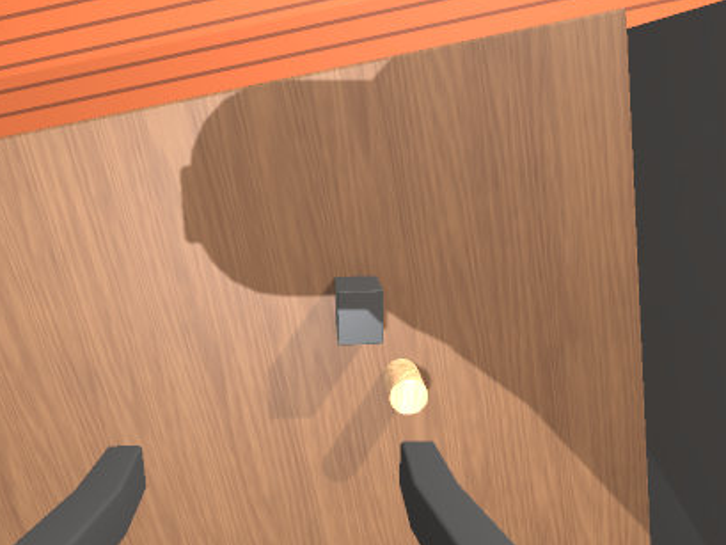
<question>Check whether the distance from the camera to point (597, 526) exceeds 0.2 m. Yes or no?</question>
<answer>Yes.</answer>
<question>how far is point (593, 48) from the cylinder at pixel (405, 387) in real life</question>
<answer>That's roughly 0.273 m.</answer>
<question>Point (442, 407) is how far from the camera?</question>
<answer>Around 0.506 m.</answer>
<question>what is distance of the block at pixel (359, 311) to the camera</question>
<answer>Maybe 0.434 m.</answer>
